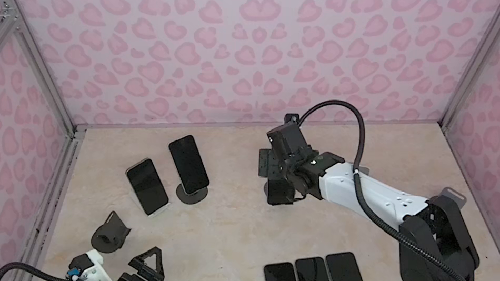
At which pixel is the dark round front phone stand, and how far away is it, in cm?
(110, 237), 92.2 cm
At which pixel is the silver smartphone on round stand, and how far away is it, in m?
(189, 166), 0.987 m
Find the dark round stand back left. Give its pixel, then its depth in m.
(192, 198), 1.049 m
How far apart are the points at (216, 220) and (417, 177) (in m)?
0.579
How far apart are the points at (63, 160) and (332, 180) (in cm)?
86.7
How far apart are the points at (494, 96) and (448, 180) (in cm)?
25.3
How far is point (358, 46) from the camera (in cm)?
106.4
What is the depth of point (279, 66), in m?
1.102
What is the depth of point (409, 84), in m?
1.159
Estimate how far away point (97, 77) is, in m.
1.119
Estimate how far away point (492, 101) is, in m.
1.070
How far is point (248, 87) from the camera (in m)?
1.160
